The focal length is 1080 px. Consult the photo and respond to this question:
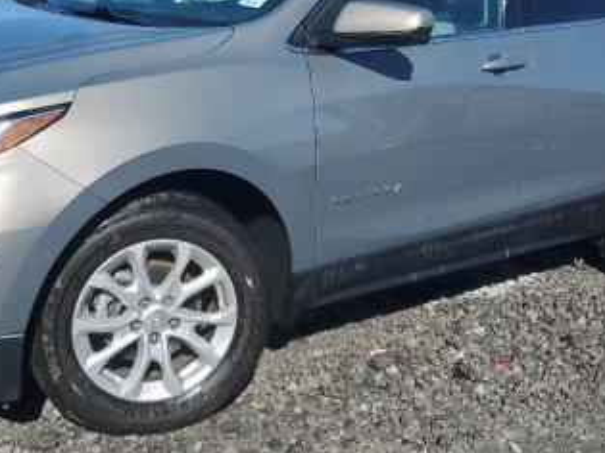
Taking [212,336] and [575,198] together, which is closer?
[212,336]

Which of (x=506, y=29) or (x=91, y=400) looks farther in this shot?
(x=506, y=29)

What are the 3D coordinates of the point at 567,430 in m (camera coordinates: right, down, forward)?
(0.92, 0.71, 3.81)

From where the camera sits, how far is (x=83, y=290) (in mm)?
3301

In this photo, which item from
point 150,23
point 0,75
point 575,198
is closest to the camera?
point 0,75

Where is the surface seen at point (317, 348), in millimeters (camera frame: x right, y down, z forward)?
(61, 490, 4369)

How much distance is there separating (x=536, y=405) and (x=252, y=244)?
121 centimetres

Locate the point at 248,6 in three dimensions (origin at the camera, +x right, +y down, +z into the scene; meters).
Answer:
(-0.19, -0.78, 3.82)

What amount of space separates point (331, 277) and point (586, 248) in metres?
2.37

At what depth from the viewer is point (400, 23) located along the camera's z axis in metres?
3.64

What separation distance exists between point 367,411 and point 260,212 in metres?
0.81

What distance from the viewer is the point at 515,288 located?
522 centimetres

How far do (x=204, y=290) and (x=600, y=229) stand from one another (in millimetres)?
2268

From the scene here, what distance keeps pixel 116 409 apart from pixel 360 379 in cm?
104

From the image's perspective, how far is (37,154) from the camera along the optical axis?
311 cm

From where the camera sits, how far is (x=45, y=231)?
3129 mm

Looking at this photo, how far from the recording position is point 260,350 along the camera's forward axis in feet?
12.3

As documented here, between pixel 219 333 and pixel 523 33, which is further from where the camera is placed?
pixel 523 33

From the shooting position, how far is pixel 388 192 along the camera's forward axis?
395cm

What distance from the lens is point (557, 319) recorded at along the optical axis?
15.9 feet

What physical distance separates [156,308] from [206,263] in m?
0.22

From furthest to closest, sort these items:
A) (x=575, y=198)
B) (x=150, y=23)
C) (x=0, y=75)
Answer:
1. (x=575, y=198)
2. (x=150, y=23)
3. (x=0, y=75)

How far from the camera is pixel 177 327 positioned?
11.6 feet
